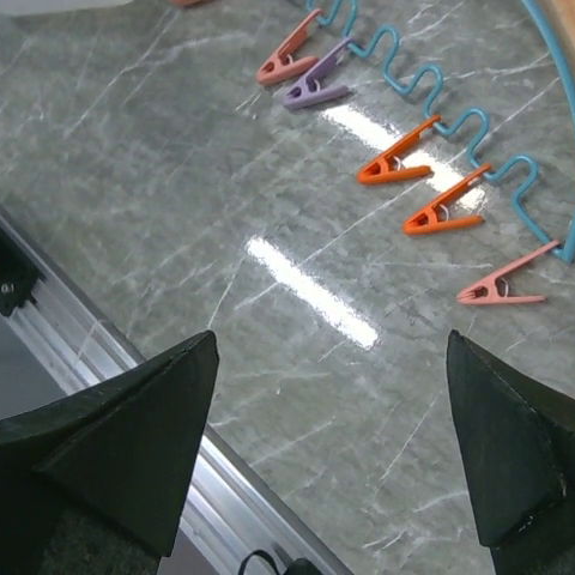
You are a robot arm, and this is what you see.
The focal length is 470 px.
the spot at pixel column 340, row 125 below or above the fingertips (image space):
Above.
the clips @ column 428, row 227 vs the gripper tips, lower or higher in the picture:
Higher.
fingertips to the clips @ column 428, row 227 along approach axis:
17.7 cm.
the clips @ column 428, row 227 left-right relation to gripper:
Right.
